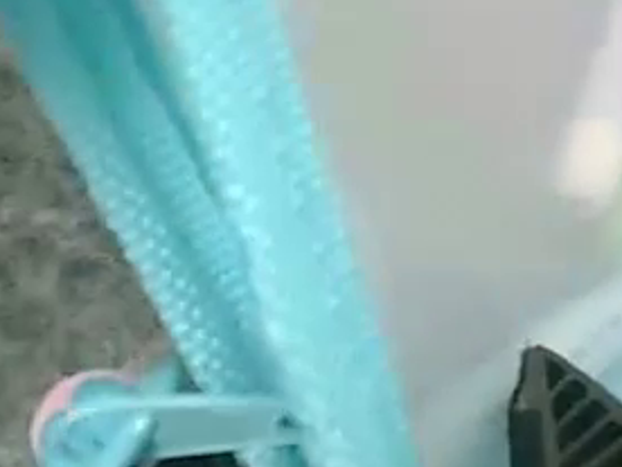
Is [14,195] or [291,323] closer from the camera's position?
[291,323]

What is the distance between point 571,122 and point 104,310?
0.095m

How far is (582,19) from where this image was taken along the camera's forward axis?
20.0 centimetres

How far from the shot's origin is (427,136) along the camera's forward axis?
0.594ft

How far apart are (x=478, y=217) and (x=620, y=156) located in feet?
0.125

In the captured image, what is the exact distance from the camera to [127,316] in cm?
19.3

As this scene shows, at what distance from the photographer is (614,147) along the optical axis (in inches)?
7.89

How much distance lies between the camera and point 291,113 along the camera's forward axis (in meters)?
0.104

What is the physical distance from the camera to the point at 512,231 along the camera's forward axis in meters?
0.188

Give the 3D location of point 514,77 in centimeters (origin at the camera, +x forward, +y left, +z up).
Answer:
(19.2, -3.9, 3.0)

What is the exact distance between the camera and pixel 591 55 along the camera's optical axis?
201 millimetres

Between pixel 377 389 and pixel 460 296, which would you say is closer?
pixel 377 389

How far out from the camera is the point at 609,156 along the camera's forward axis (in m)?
0.200

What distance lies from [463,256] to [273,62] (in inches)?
3.47

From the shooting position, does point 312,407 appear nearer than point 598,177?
Yes

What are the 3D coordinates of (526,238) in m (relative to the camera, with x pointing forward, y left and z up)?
(0.189, -0.040, -0.001)

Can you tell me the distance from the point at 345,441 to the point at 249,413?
11 millimetres

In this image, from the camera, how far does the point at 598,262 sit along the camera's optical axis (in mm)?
194

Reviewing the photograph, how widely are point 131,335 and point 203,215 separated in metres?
0.090

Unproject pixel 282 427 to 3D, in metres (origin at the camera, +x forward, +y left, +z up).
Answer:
(0.113, 0.003, -0.021)

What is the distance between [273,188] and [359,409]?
27 millimetres
